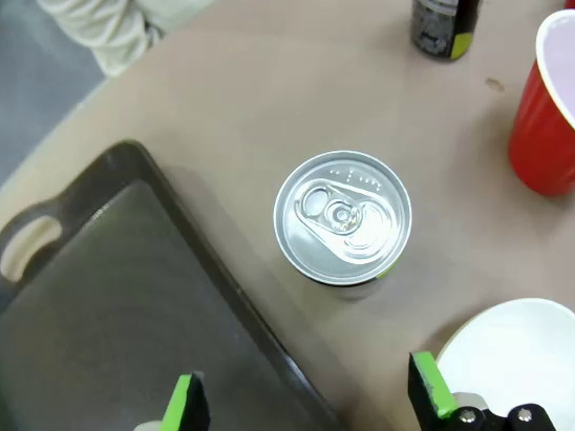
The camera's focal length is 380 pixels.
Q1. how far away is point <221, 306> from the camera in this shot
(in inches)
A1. 9.0in.

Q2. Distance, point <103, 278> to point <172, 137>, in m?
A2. 0.111m.

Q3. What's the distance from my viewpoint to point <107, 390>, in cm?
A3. 21.8cm.

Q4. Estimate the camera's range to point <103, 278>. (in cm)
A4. 23.8cm.

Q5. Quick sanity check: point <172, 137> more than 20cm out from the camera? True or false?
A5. True.

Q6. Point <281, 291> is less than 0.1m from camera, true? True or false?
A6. False.

